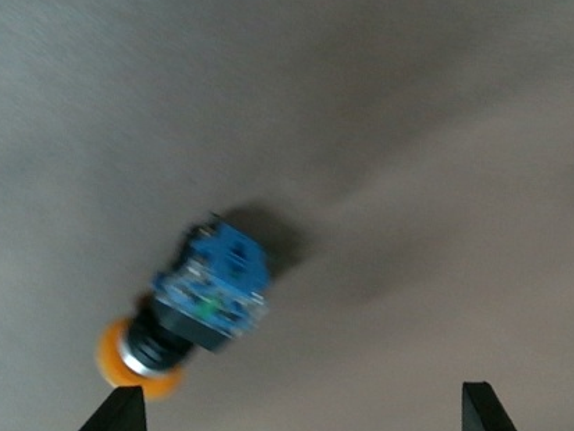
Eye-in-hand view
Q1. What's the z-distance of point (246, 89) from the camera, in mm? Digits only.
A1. 175

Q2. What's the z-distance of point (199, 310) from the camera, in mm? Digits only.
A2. 206

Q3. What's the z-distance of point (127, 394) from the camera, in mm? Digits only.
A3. 147

